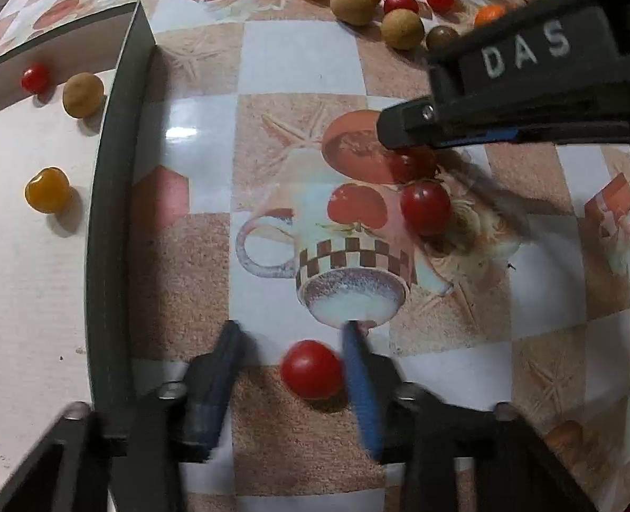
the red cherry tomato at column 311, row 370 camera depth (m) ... 0.109
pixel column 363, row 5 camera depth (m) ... 0.148
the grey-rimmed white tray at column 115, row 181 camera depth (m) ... 0.114
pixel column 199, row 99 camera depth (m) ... 0.145
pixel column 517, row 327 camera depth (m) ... 0.137
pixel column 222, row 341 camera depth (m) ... 0.112
